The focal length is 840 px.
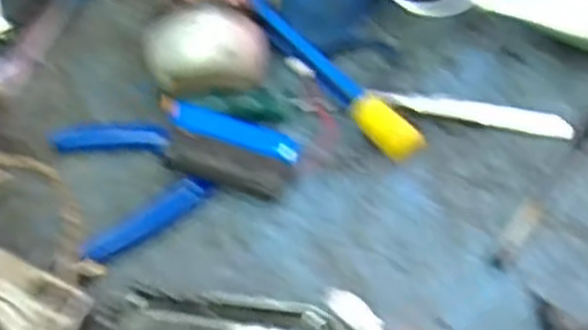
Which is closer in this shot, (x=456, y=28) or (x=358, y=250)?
(x=358, y=250)

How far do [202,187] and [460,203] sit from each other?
135 millimetres

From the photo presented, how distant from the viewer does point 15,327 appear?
0.364m

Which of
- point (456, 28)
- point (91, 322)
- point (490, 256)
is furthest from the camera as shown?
point (456, 28)

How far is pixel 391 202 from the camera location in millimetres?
451

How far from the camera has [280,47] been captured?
47.7cm

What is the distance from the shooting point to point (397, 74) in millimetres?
499

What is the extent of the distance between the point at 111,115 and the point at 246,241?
112 millimetres

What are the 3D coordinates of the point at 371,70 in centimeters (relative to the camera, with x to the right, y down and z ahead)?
(4.5, -5.6, 50.1)

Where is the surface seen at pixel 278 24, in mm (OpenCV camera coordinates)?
(-9, -82, 483)

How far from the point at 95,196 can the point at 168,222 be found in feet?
0.145

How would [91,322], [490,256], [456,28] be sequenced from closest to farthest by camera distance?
1. [91,322]
2. [490,256]
3. [456,28]

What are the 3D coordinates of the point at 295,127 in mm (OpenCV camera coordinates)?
(0, -21, 471)

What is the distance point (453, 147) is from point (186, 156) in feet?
0.485

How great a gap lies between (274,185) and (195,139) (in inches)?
1.85

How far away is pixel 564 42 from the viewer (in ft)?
1.655

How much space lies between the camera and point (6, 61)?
1.550 ft

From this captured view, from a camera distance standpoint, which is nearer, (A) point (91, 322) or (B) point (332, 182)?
(A) point (91, 322)

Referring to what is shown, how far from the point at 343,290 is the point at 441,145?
0.102 meters

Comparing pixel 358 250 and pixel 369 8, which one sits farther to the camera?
pixel 369 8

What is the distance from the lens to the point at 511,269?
1.414 ft

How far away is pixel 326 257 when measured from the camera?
434mm

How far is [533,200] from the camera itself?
45.4 centimetres
